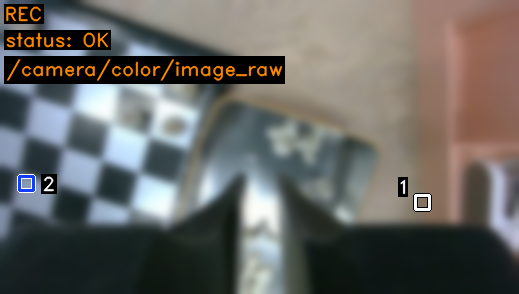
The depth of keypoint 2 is 0.216 meters.
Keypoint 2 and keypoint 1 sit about 0.332 meters from each other.
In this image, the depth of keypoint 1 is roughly 0.227 meters.
